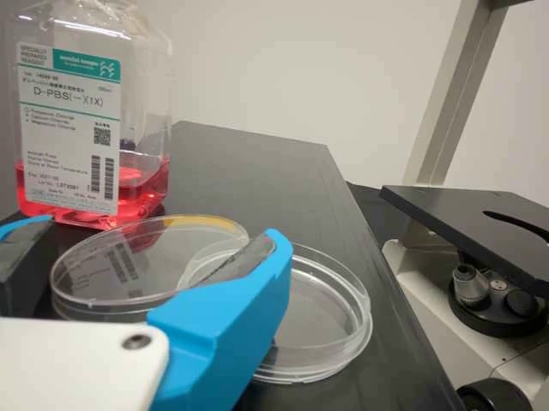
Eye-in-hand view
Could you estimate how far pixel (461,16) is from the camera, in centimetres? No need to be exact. 35
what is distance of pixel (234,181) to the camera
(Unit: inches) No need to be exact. 14
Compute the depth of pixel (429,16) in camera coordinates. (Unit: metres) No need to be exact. 0.86
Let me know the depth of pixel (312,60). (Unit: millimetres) 902
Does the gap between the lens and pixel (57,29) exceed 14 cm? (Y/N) Y
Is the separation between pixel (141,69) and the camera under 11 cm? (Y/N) N
